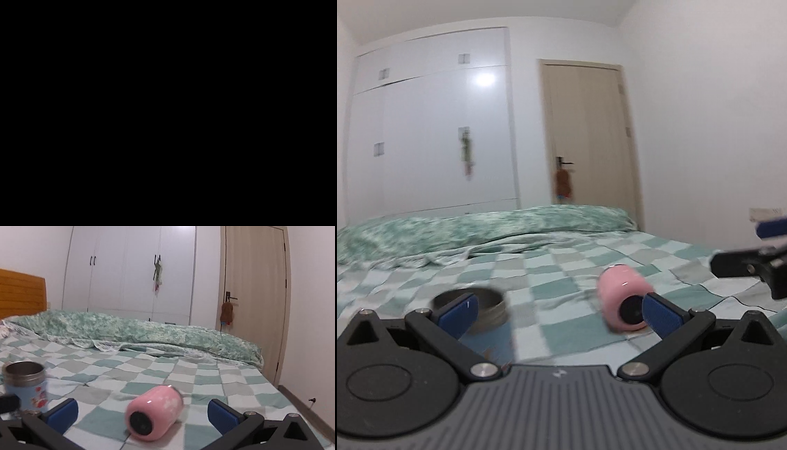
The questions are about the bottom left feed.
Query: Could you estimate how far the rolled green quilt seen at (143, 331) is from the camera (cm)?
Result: 115.1
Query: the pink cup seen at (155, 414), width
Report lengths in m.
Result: 0.078
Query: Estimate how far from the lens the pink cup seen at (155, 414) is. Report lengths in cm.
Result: 30.8
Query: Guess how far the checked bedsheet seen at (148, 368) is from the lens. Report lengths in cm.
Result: 78.9
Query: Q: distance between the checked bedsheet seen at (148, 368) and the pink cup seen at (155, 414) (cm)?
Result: 48.1
